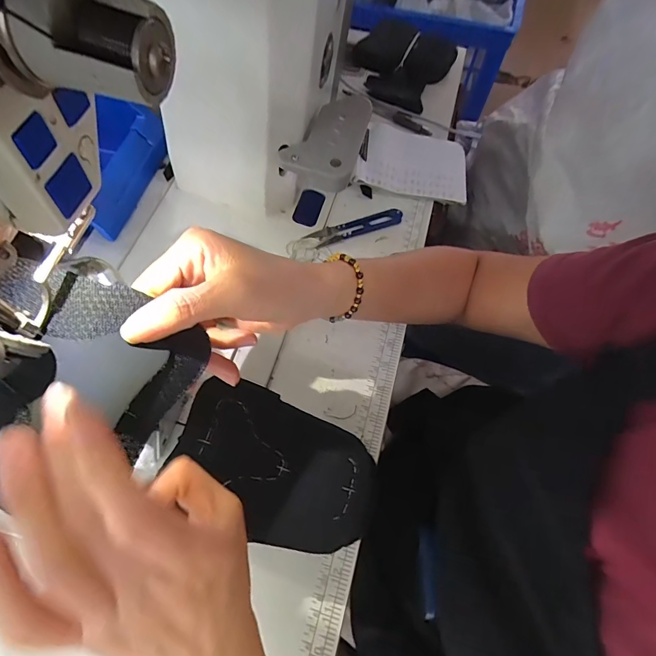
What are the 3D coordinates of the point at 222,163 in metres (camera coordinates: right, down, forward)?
(-0.104, -0.162, 0.383)

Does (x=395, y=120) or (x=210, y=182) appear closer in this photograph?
(x=210, y=182)

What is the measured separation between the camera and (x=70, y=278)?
188 mm

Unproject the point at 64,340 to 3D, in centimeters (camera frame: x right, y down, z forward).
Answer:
(-12.2, 0.6, 17.9)

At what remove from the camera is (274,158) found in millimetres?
378

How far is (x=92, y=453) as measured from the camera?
0.129 m

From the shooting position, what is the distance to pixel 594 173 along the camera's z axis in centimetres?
43.9

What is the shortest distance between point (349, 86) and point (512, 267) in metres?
0.371

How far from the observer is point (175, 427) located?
33.0 cm

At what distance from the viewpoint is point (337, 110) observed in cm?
39.2

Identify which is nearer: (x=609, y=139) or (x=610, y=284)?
(x=610, y=284)

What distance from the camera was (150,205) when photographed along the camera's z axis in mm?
437

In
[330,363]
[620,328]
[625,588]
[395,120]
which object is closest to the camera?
[625,588]

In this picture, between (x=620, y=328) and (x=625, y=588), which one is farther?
(x=620, y=328)

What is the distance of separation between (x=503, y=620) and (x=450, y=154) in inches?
19.02

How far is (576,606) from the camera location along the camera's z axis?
0.181 metres

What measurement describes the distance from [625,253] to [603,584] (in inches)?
7.48

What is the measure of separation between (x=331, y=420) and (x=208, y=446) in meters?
0.121

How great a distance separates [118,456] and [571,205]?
50.5 cm

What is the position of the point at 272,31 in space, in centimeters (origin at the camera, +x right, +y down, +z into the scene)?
(-4.1, -21.5, 28.2)

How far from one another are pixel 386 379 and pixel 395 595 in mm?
227

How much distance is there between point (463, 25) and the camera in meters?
1.055

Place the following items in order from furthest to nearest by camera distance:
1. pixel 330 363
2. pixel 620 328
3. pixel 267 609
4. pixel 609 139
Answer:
pixel 609 139
pixel 330 363
pixel 267 609
pixel 620 328
